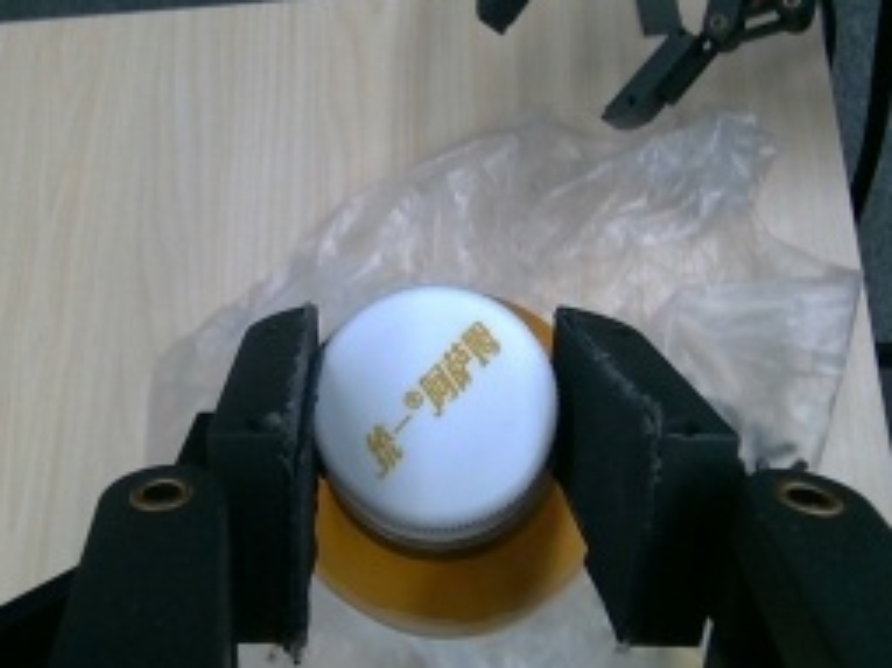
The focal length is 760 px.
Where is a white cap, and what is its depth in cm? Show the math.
Pixel: (435, 410)
Endpoints: (435, 288), (435, 547)
Size in the image = 547 − 288 = 259 px
True size ≈ 3.1 cm
Distance from the camera = focal length × true size ÷ size in the image = 760 × 3.1 ÷ 259 = 9.1 cm
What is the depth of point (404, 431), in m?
0.088
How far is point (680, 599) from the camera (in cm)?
7.6
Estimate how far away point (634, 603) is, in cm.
7.6
